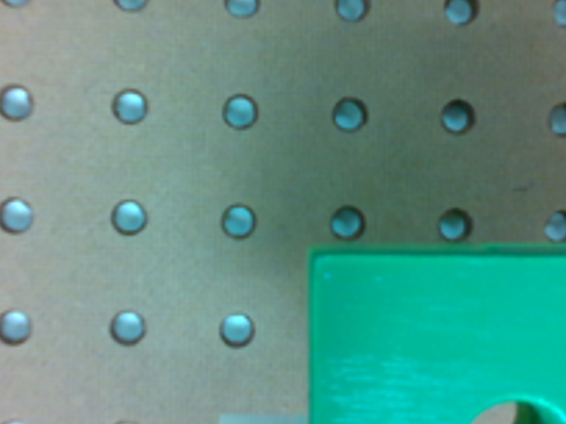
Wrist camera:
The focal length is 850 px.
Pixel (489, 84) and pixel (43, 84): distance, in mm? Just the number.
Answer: 102
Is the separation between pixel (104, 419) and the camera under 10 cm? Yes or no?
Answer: no
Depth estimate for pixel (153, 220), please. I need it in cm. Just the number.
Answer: 19.5
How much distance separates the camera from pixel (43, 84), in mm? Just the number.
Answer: 192
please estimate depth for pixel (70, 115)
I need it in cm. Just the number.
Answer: 19.3
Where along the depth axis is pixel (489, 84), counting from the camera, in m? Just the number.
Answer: 0.198
